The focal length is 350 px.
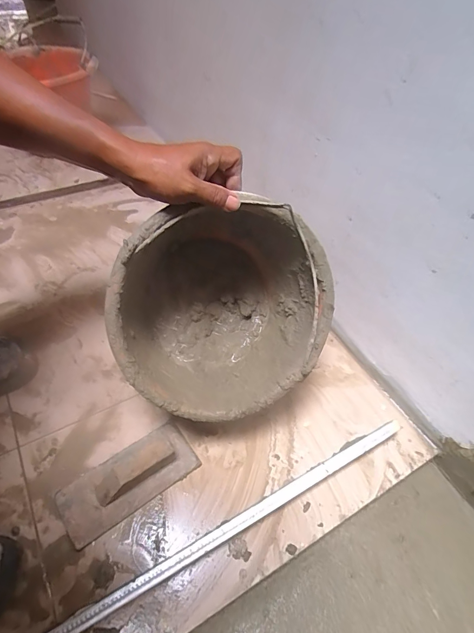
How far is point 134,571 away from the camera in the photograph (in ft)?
1.31

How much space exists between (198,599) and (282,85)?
2.548 feet

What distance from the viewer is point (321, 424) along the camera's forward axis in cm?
55.0

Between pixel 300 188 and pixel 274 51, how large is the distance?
26.7cm

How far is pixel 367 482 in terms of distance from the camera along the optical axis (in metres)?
0.50

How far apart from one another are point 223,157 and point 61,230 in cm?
54.9

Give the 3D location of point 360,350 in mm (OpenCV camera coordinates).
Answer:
(213, 61, 621)

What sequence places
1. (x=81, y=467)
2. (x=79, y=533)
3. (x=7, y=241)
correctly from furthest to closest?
(x=7, y=241)
(x=81, y=467)
(x=79, y=533)

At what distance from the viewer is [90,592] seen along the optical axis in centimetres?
38.6

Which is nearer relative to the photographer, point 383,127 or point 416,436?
point 383,127

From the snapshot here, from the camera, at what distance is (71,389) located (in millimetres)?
542

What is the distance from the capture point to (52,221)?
785 millimetres

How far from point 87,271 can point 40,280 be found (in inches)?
3.62

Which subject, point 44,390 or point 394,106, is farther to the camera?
point 44,390

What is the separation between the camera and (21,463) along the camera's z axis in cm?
46.3

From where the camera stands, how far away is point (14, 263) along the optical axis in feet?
2.29

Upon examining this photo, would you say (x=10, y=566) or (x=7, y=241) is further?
(x=7, y=241)

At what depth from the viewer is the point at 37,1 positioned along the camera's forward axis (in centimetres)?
186.3

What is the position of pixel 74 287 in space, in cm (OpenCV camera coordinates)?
(-32.4, -5.6, 67.1)

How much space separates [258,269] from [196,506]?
36.5 centimetres

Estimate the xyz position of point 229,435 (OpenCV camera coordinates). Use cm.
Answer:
(-1.2, 18.1, 52.1)

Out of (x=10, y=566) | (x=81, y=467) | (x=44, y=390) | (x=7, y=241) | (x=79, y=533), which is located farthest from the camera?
(x=7, y=241)

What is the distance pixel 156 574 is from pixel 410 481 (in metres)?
0.39
